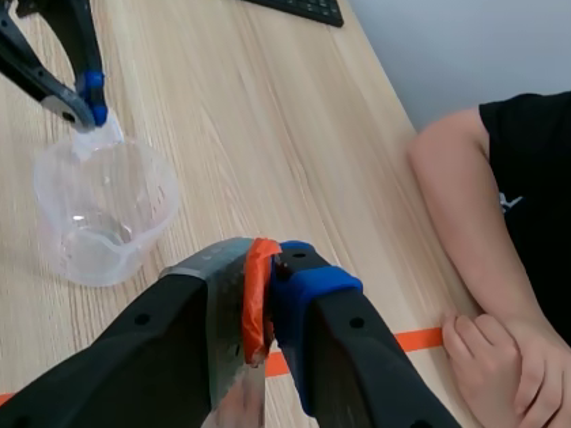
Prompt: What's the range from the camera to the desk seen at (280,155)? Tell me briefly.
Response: Around 59.2cm.

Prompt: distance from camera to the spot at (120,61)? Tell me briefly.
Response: Estimated at 56.9cm.

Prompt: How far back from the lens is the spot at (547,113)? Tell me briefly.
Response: Estimated at 59.4cm.

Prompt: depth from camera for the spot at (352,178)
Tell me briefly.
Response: Around 62.4cm.

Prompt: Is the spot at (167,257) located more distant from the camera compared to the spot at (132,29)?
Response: No

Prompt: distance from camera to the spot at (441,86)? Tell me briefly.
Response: Its depth is about 91.6cm.

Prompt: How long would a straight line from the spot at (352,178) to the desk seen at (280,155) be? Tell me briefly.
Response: roughly 9.2cm

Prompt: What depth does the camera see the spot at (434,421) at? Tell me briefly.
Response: Somewhere near 6.6cm.

